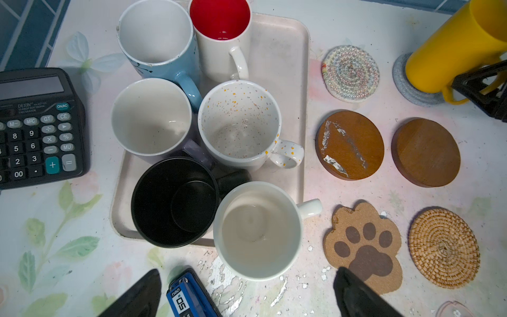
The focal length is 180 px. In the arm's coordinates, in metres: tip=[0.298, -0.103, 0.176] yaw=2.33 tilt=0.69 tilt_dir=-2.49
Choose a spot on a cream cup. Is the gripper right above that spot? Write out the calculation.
Cream cup: at (257, 230)
Spot straight below the gripper: (235, 237)
Offset right in the picture ≈ 0.031 m
Offset up in the picture ≈ 0.009 m
Picture right, in the arm's axes = (cos(yaw), sin(yaw)) = (cos(2.33), sin(2.33)) = (-0.688, 0.725)
Picture up, in the arm's axes = (-sin(yaw), cos(yaw)) = (-0.725, -0.688)
Move = offset right × picture right + offset up × picture up = 0.031 × (-0.688, 0.725) + 0.009 × (-0.725, -0.688) = (-0.028, 0.016) m
Target = tip + move = (0.298, -0.103) + (-0.028, 0.016) = (0.270, -0.087) m
Length of the move = √((-0.028)² + 0.016²) = 0.032 m
Lined up (within 0.02 m)? 0.032 ≥ 0.02, so no
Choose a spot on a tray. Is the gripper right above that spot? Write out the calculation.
Tray: at (276, 46)
Spot straight below the gripper: (235, 237)
Offset right in the picture ≈ 0.073 m
Offset up in the picture ≈ 0.312 m
Picture right, in the arm's axes = (cos(yaw), sin(yaw)) = (cos(2.33), sin(2.33)) = (-0.688, 0.725)
Picture up, in the arm's axes = (-sin(yaw), cos(yaw)) = (-0.725, -0.688)
Move = offset right × picture right + offset up × picture up = 0.073 × (-0.688, 0.725) + 0.312 × (-0.725, -0.688) = (-0.276, -0.162) m
Target = tip + move = (0.298, -0.103) + (-0.276, -0.162) = (0.022, -0.265) m
Length of the move = √((-0.276)² + (-0.162)²) = 0.320 m
Lined up (within 0.02 m)? 0.320 ≥ 0.02, so no
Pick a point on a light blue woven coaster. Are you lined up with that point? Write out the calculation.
Light blue woven coaster: at (411, 90)
Spot straight below the gripper: (235, 237)
Offset right in the picture ≈ 0.316 m
Offset up in the picture ≈ 0.233 m
Picture right, in the arm's axes = (cos(yaw), sin(yaw)) = (cos(2.33), sin(2.33)) = (-0.688, 0.725)
Picture up, in the arm's axes = (-sin(yaw), cos(yaw)) = (-0.725, -0.688)
Move = offset right × picture right + offset up × picture up = 0.316 × (-0.688, 0.725) + 0.233 × (-0.725, -0.688) = (-0.386, 0.069) m
Target = tip + move = (0.298, -0.103) + (-0.386, 0.069) = (-0.088, -0.034) m
Length of the move = √((-0.386)² + 0.069²) = 0.392 m
Lined up (within 0.02 m)? 0.392 ≥ 0.02, so no
